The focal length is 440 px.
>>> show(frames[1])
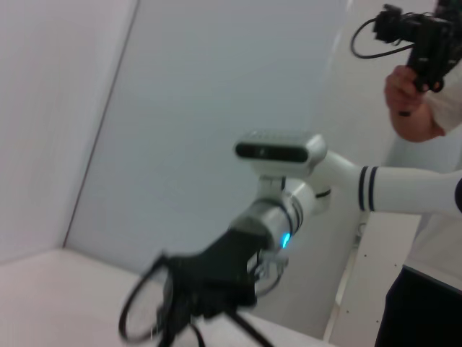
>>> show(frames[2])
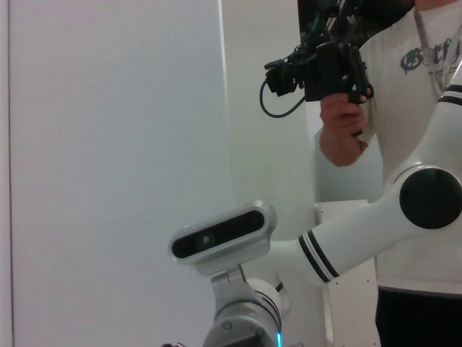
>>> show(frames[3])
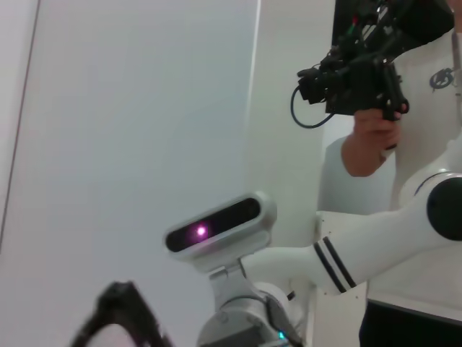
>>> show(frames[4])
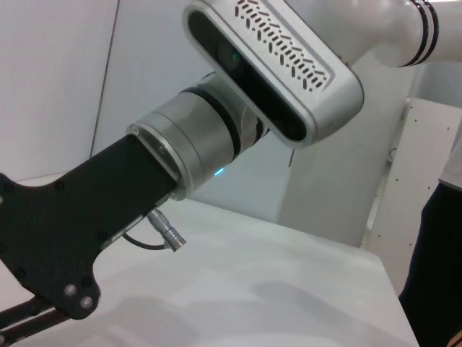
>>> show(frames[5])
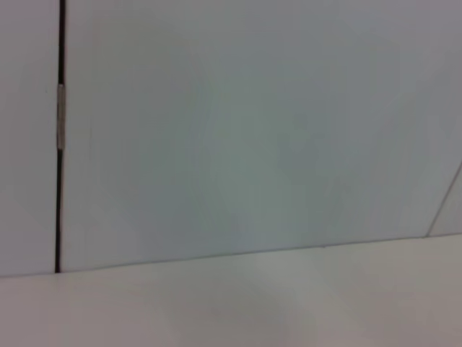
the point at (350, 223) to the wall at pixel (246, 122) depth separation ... 0.113 m.
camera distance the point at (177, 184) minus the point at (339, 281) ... -0.060 m.
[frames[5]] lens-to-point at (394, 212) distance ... 0.465 m.
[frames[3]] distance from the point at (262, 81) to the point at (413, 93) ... 0.951 m.
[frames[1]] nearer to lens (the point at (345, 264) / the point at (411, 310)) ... The point at (411, 310).
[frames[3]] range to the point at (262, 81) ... 1.866 m.
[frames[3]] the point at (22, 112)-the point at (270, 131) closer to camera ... The point at (22, 112).
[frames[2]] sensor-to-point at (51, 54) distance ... 0.801 m.
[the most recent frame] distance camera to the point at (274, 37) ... 0.305 m.
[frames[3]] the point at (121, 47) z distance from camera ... 0.782 m.
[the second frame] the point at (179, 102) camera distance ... 0.802 m.
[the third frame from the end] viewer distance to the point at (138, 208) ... 0.758 m.
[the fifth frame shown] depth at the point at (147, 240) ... 0.363 m.
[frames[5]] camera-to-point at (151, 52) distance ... 0.282 m.
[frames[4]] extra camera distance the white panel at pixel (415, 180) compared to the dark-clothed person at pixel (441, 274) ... 0.698 m.
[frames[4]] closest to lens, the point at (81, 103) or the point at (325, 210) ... The point at (81, 103).
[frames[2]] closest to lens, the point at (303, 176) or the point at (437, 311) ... The point at (437, 311).
